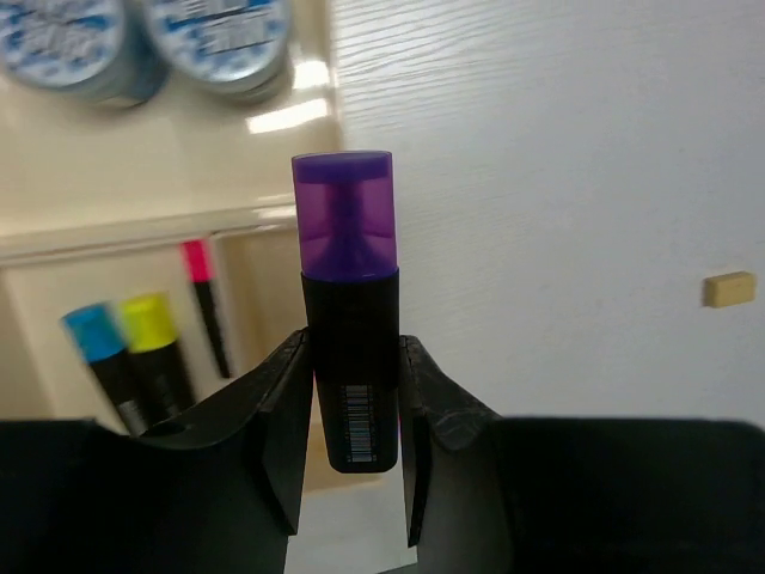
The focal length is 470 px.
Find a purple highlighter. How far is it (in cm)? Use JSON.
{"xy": [343, 190], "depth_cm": 11.6}
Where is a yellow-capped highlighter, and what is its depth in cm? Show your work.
Location: (150, 328)
Endpoints: (134, 361), (179, 349)
Apparent size = sqrt((179 - 134)^2 + (361 - 349)^2) = 47 px
Actual size ≈ 2.9 cm
Depth = focal length * actual size / apparent size = 470 * 2.9 / 47 = 29.0 cm
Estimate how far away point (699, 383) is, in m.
0.390
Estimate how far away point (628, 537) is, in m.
0.029
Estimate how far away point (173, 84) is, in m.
0.273
